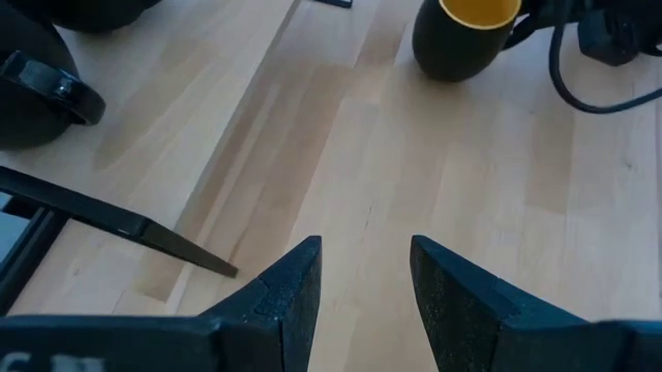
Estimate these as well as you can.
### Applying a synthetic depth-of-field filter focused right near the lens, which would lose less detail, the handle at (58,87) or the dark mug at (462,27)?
The handle.

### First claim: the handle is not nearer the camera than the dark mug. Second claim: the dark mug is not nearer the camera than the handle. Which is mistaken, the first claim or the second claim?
The first claim.

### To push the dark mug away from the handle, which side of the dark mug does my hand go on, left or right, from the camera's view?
Left.

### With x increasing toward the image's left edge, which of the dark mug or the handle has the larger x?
The handle.

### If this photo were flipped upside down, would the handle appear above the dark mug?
Yes.

